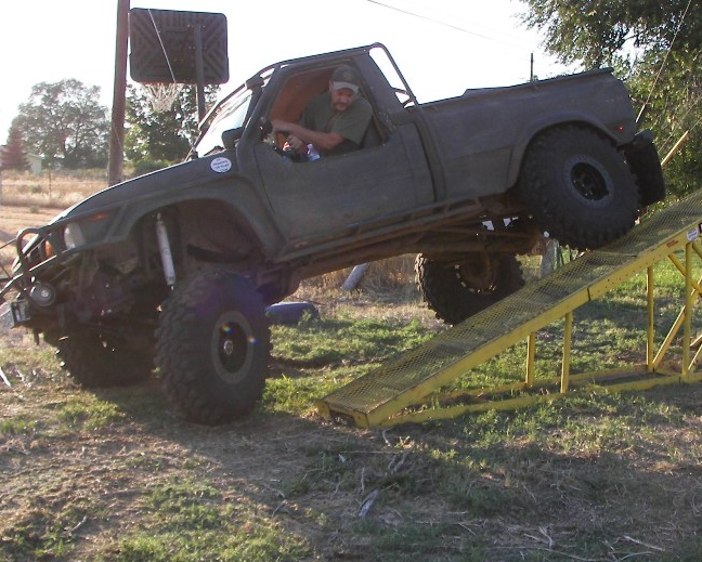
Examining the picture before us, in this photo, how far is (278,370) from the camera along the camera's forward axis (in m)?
8.55

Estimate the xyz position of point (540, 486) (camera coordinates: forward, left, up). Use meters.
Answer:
(5.21, -0.93, -1.01)

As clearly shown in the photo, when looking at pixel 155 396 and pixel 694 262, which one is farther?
pixel 694 262

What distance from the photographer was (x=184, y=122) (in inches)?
603

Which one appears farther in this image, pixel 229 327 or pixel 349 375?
pixel 349 375

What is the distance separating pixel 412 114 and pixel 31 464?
344 cm

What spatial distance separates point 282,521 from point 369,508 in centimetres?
43

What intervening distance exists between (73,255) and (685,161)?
14717mm

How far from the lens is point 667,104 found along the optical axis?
17.2 m

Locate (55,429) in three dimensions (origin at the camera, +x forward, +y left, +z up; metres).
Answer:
(6.56, 1.82, -0.91)

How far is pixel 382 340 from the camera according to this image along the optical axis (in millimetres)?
9602

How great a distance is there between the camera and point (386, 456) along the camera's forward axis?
18.8 ft

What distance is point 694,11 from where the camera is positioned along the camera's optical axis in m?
17.3

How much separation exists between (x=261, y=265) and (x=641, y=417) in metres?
2.64

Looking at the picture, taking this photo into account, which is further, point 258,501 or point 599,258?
point 599,258

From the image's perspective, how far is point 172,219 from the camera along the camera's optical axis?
6.78 meters

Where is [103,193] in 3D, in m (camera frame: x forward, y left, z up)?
(6.50, 1.51, 0.54)

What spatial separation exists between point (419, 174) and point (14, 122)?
249ft

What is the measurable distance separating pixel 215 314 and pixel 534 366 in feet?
9.52

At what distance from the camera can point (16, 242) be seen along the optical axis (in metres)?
6.65

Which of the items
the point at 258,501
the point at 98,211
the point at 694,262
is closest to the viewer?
the point at 258,501

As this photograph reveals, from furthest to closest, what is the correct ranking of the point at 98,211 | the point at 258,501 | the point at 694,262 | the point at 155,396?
the point at 694,262
the point at 155,396
the point at 98,211
the point at 258,501

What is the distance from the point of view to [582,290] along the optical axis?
270 inches
